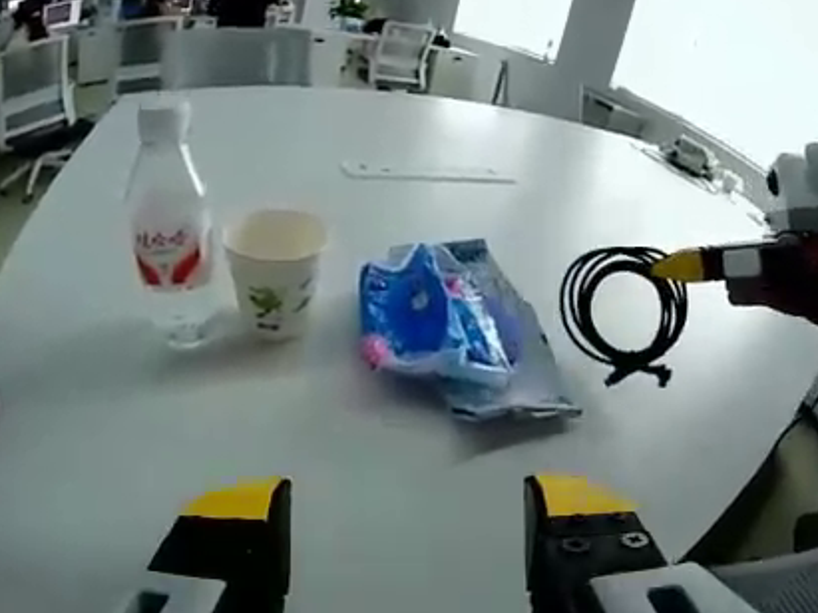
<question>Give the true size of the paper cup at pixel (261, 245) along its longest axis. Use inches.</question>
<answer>3.8 in</answer>
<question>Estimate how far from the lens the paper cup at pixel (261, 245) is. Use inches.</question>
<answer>11.8 in</answer>
